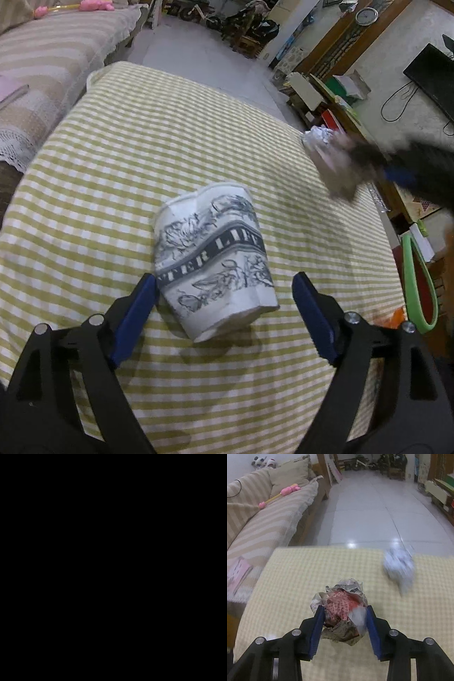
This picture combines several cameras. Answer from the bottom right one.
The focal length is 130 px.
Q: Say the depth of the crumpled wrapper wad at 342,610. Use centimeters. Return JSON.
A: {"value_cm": 9.2}
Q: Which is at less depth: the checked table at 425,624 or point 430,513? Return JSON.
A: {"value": "checked table at 425,624"}
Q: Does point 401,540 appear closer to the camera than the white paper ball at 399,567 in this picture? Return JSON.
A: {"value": false}
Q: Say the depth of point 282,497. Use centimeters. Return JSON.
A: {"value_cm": 100.0}
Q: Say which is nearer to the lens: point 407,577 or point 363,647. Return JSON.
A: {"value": "point 363,647"}
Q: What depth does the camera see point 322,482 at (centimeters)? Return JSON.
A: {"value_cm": 129.3}
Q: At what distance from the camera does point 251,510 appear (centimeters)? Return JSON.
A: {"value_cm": 85.7}
